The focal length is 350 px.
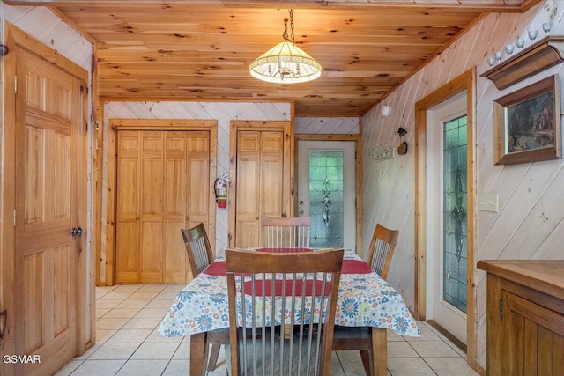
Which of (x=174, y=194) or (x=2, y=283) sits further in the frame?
(x=174, y=194)

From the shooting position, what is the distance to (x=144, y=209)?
432 centimetres

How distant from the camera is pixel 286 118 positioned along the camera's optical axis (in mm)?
4277

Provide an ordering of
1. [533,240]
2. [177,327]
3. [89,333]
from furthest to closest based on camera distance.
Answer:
[89,333]
[533,240]
[177,327]

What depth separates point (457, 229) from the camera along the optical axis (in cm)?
281

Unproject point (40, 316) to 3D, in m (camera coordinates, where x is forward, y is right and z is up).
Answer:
(2.07, -1.42, -0.76)

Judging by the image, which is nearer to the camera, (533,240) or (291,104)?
(533,240)

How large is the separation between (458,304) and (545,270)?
5.69ft

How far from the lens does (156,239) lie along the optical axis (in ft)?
14.1

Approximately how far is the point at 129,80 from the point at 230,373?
3.18 meters

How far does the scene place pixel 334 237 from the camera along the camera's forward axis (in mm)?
5219

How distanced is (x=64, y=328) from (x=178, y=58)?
87.7 inches

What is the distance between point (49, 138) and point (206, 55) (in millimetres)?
1389

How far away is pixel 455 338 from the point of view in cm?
276

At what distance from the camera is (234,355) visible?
53.4 inches

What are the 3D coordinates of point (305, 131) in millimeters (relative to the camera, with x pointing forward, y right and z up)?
(5223, 346, 836)

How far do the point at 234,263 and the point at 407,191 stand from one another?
2637mm

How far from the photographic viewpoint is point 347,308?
1562 millimetres

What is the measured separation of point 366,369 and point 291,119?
114 inches

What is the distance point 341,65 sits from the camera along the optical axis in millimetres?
3162

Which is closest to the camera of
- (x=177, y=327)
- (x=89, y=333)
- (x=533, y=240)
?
(x=177, y=327)

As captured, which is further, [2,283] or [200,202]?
[200,202]

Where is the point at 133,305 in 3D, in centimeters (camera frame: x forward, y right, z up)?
(355, -149, -118)
